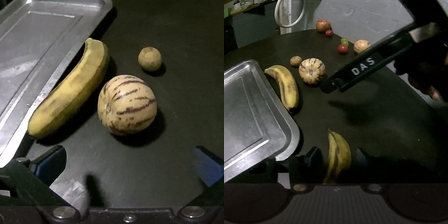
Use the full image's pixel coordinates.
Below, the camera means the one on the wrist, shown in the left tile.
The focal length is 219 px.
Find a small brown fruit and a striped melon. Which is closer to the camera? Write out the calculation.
Small brown fruit: at (149, 59), depth ≈ 23.9 cm
Striped melon: at (126, 105), depth ≈ 17.4 cm
Depths: 17.4 < 23.9
Answer: striped melon
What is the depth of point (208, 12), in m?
0.332
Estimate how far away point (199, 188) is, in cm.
17.7
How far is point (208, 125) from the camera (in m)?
0.214
